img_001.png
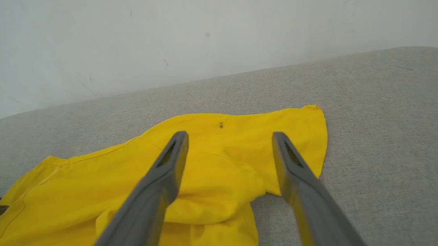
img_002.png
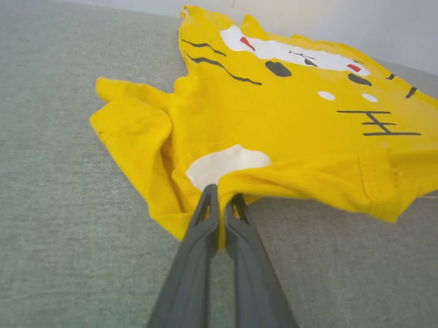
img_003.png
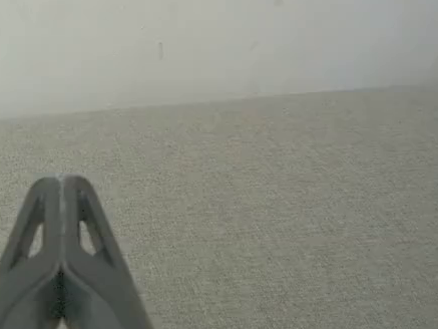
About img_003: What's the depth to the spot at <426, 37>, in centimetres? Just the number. 65.8
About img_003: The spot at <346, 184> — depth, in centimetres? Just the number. 35.1
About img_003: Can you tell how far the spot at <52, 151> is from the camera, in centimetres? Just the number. 35.3
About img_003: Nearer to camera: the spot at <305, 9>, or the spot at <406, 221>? spot at <406, 221>
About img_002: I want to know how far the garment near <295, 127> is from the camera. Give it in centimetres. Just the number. 18.3
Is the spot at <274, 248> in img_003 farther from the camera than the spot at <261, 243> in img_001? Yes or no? yes
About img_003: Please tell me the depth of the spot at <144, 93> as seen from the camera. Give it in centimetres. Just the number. 57.6
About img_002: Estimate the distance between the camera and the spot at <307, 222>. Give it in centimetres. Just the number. 14.3
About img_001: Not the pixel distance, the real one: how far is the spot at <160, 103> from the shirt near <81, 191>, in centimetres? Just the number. 18.0
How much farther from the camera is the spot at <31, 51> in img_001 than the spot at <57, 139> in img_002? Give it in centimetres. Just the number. 42.8
